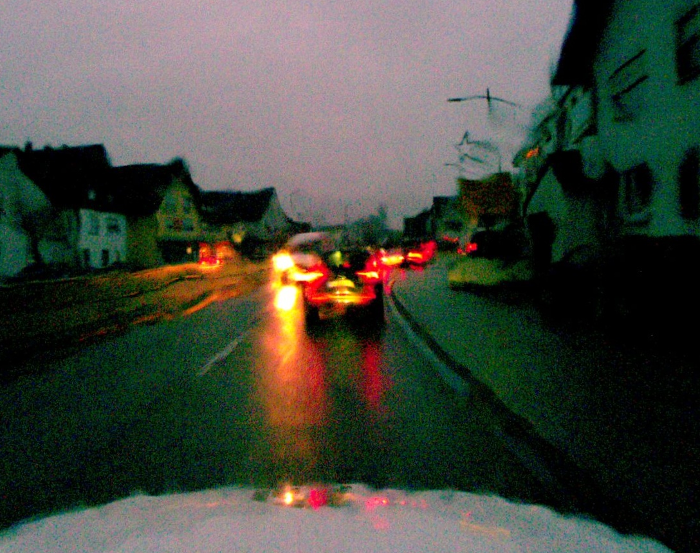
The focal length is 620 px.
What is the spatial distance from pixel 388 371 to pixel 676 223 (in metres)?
9.76

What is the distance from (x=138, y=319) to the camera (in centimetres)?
1523

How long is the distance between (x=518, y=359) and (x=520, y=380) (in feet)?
4.52

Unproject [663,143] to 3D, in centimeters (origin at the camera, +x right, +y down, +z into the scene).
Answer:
(716, -303, 1502)

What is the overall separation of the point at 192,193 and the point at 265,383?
68.9 m

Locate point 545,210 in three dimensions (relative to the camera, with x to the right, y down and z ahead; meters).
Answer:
(6.09, -2.07, 20.30)

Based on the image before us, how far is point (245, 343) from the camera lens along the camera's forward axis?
35.1ft

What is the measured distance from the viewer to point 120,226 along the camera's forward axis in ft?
199

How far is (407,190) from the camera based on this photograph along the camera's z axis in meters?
23.2

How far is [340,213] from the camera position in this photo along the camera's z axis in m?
13.0

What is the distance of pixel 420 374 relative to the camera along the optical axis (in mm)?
7982

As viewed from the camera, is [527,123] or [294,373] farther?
[527,123]

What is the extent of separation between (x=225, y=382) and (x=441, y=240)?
16515mm

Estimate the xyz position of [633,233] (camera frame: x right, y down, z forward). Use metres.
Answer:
(7.41, -1.14, 17.22)

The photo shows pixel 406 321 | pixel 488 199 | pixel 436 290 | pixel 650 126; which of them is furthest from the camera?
pixel 488 199

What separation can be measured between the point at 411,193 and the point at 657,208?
9.25 m

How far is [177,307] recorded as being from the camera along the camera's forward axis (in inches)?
728

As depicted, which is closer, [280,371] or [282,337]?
[280,371]

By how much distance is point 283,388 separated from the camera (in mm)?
7303

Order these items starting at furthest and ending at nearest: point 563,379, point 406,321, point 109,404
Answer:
point 406,321 → point 563,379 → point 109,404

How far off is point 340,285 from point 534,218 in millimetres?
10990

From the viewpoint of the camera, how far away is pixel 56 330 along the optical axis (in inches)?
481

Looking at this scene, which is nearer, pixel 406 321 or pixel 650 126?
pixel 406 321
